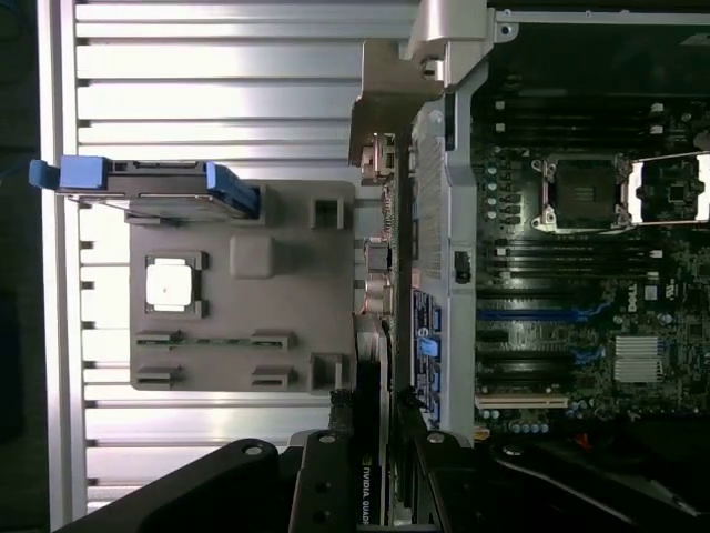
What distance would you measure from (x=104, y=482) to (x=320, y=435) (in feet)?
1.462

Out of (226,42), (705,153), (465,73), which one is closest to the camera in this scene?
(465,73)

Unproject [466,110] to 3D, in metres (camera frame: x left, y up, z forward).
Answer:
(-0.072, 0.103, 0.279)

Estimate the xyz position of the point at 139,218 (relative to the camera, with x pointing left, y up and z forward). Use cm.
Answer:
(19.1, 4.7, 38.6)

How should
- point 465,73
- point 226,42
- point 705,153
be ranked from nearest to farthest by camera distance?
1. point 465,73
2. point 705,153
3. point 226,42

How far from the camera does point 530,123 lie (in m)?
0.411

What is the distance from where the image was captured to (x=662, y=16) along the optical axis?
26.4cm

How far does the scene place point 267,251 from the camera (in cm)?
28.9

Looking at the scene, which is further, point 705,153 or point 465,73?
point 705,153

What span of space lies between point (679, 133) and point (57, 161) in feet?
2.004

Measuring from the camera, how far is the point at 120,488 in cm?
44.0

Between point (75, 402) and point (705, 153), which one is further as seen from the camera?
point (75, 402)

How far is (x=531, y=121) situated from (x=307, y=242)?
243 mm

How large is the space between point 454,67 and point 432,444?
0.772 feet

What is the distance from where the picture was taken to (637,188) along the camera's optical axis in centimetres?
40.4

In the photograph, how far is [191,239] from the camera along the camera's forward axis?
1.401 feet

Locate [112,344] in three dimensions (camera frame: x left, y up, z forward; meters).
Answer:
(0.243, -0.074, 0.436)

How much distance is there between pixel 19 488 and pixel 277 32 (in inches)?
62.54

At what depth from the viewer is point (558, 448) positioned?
15.75 inches

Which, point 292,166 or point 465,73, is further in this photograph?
point 292,166

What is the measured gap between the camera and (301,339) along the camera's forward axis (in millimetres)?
432

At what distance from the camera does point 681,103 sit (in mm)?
414

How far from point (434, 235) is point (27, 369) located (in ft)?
4.919
